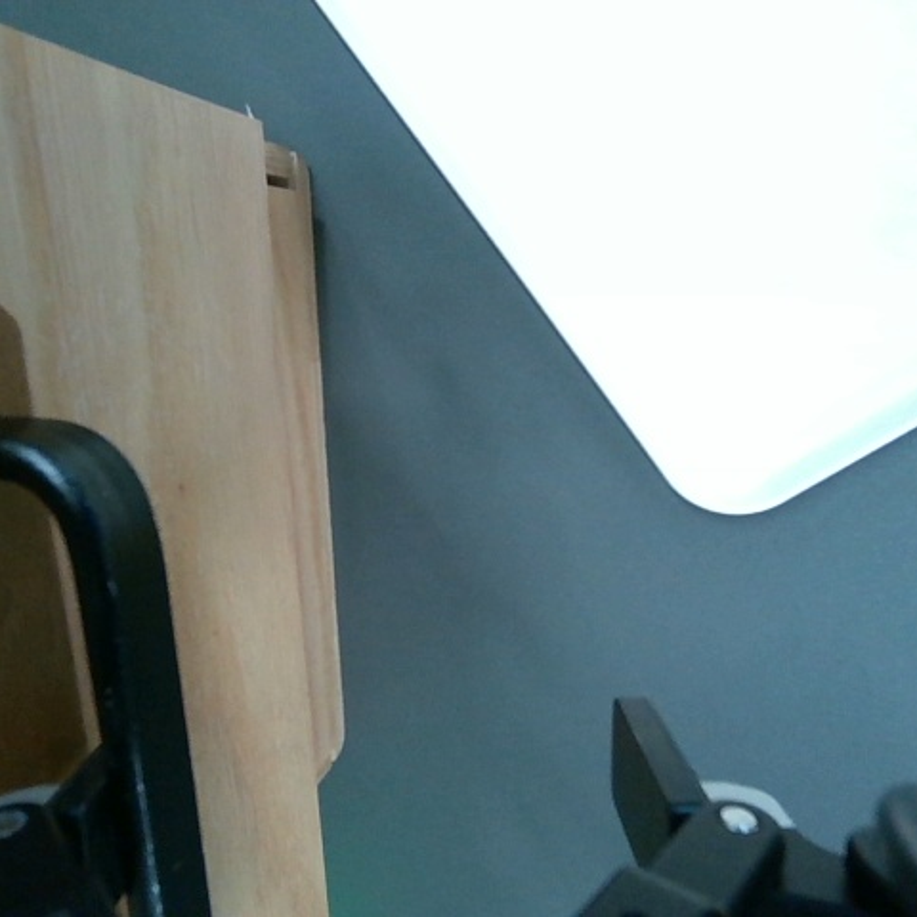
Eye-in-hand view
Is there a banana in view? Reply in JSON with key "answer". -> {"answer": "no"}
left or right of the jaws: the black bar handle at 104,633 -> left
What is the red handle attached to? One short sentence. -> The handle is black, not red, and it's on the light wooden piece.
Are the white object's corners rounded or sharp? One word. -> Rounded
